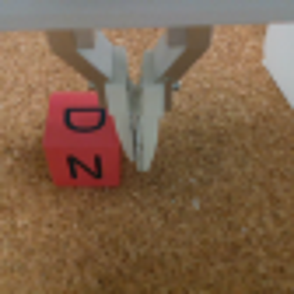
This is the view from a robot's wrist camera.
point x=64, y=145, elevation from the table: 36 millimetres.
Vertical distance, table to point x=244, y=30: 0 millimetres.
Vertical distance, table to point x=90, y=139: 37 millimetres.
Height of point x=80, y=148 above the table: 35 millimetres.
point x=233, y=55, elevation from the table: 0 millimetres.
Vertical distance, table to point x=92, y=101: 38 millimetres.
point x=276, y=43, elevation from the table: 24 millimetres.
